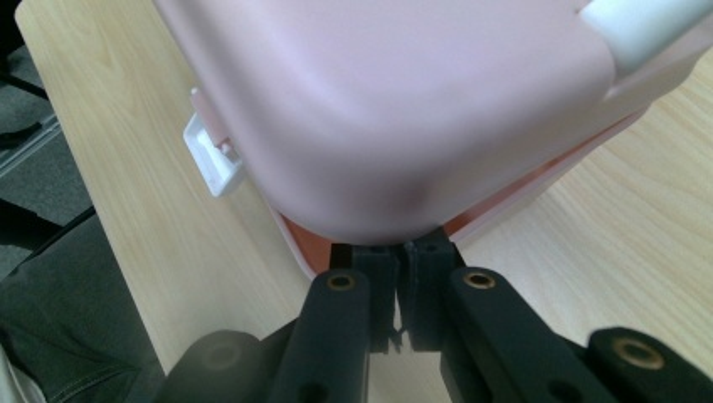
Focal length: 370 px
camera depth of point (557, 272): 24cm
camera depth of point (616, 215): 24cm
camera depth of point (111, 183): 33cm
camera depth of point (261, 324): 27cm
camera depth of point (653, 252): 23cm
